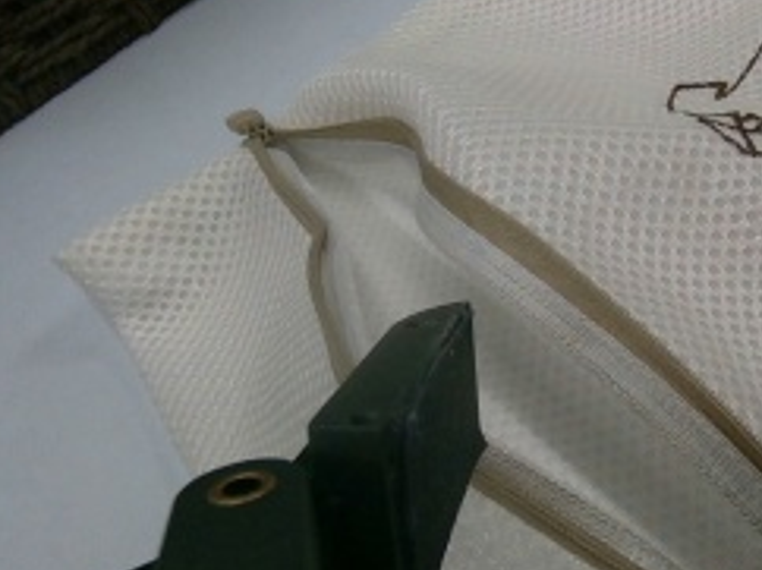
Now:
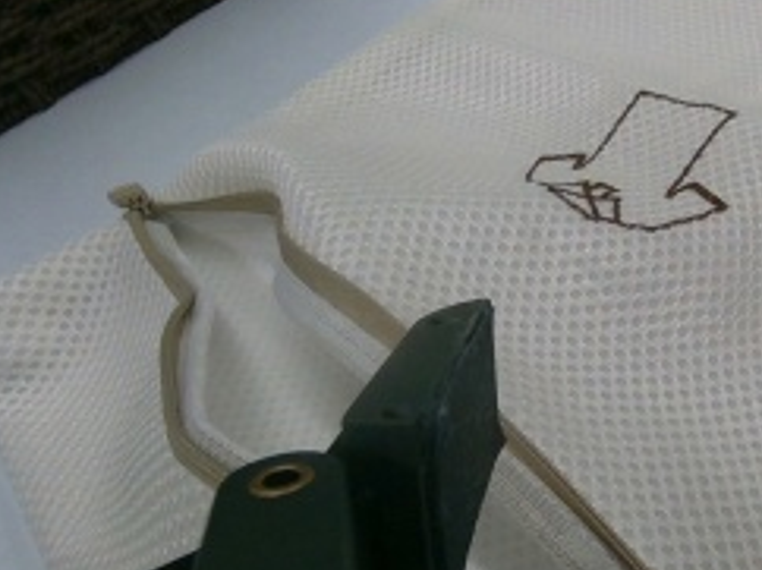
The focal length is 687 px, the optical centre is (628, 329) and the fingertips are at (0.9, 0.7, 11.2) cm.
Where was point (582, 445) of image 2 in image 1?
[754, 395]
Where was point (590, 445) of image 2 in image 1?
out of view
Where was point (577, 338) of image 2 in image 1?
[736, 282]
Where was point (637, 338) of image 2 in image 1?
out of view
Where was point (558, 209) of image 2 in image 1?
[713, 142]
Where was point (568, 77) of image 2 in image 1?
out of view
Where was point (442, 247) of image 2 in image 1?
[596, 181]
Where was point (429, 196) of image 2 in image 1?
[579, 126]
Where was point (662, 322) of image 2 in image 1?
out of view
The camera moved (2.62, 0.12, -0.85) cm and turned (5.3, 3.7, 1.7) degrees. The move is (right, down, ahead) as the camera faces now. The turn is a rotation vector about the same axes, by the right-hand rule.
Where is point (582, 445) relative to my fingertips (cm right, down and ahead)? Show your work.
Match in image 1: (754, 395)
Lens distortion: small
Without the rotation = (754, 395) rotated by (-5.3, -3.7, -1.7) degrees = (713, 456)
Disparity in x = 713 - 582 = 131 px
Pixels from centre = 713 - 628 = 85 px
Depth = (focal length * move right - pixels from centre * move ahead) / disparity = (687 * 2.62 - 85 * (-0.85)) / 131 = (1799.94 - (-72.25)) / 131 = 1872.19 / 131 = 14.3 cm
Right of the camera = (x - centre x) * depth / focal length = (582 - 628) * 14.3 / 687 = -1.0 cm
Down from the camera = (y - centre y) * depth / focal length = (445 - 329) * 14.3 / 687 = 2.4 cm
Offset = (right, down, depth) - fingertips = (-1.0, 2.4, 14.3) - (0.9, 0.7, 11.2) = (-1.9, 1.7, 3.1) cm
Would the fingertips close on that exact spot? no
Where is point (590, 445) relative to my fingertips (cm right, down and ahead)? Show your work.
Match in image 1: out of view, so can't triangulate
Depth ~ 14.3 cm
Right of the camera = (x - centre x) * depth / focal length = (590 - 628) * 14.3 / 687 = -0.8 cm
Down from the camera = (y - centre y) * depth / focal length = (445 - 329) * 14.3 / 687 = 2.4 cm
Offset = (right, down, depth) - fingertips = (-0.8, 2.4, 14.3) - (0.9, 0.7, 11.2) = (-1.7, 1.7, 3.1) cm
Would the fingertips close on that exact spot? no
